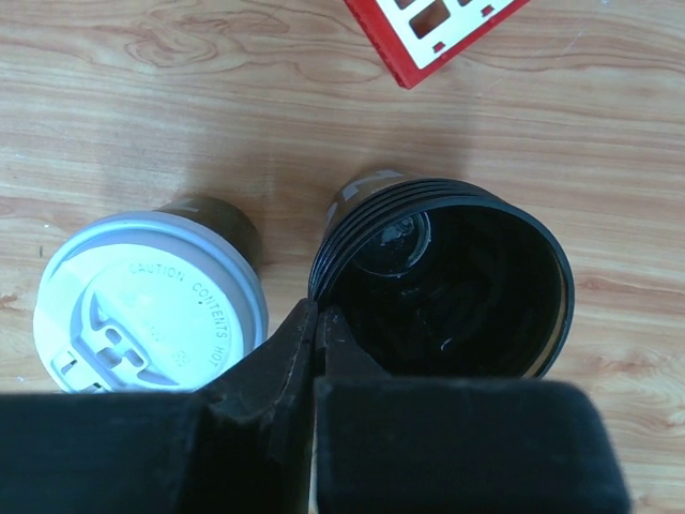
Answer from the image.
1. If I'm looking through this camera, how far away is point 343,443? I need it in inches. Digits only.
1.3
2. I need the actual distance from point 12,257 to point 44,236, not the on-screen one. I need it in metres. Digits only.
0.026
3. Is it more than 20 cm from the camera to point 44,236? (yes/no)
Yes.
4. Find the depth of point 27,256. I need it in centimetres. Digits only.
27.0
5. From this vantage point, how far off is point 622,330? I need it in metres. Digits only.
0.295
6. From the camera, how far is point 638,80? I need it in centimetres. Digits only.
23.9
